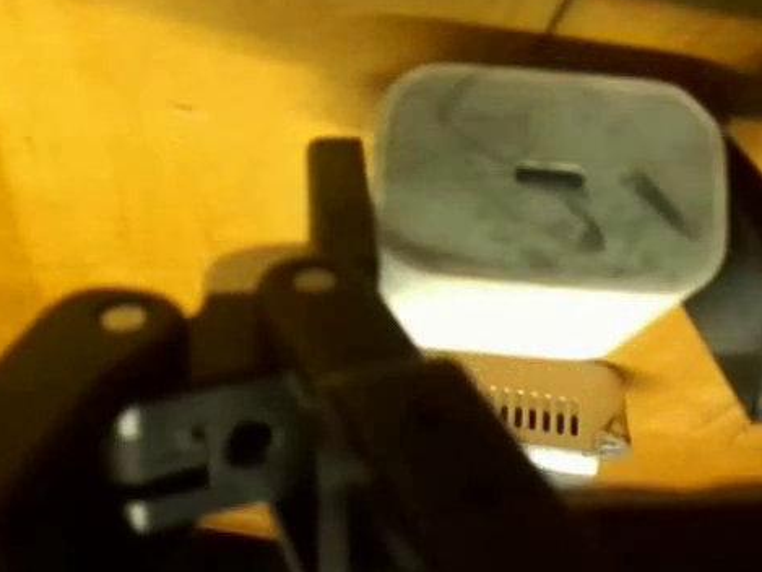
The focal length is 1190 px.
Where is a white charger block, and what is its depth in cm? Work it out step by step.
Location: (553, 225)
Endpoints: (375, 201), (725, 229)
Size in the image = sqrt((725 - 375)**2 + (229 - 201)**2) = 351 px
Actual size ~ 4.2 cm
Distance from the camera = focal length * actual size / size in the image = 1190 * 4.2 / 351 = 14.2 cm
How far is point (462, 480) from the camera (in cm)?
8.6
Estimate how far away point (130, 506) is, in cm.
11.4
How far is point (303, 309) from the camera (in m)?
0.119
